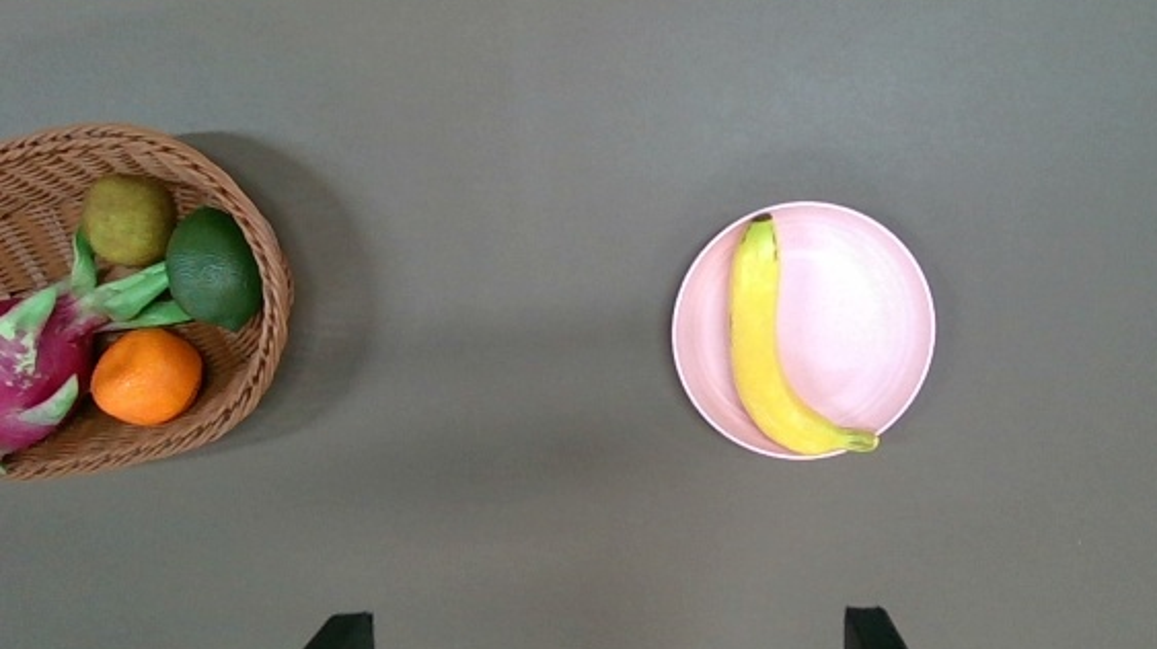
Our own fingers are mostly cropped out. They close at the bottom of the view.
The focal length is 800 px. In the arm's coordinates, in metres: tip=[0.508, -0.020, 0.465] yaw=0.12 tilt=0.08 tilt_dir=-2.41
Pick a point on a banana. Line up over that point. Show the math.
Banana: at (773, 403)
Where the gripper would land: (679, 318)
Error right in the image ≈ 0.071 m
Error up in the image ≈ -0.063 m
Image right, in the arm's axes = (cos(yaw), sin(yaw)) = (cos(0.12), sin(0.12)) = (0.993, 0.120)
Image up, in the arm's axes = (-sin(yaw), cos(yaw)) = (-0.120, 0.993)
Move = error right · image right + error up · image up = 0.071 · (0.993, 0.120) + (-0.063) · (-0.120, 0.993) = (0.078, -0.054) m
Goal = tip + move = (0.508, -0.020) + (0.078, -0.054) = (0.586, -0.074) m
Length of the move = √(0.078² + (-0.054)²) = 0.095 m
Lined up before the move (within 0.02 m)? 0.095 ≥ 0.02, so no
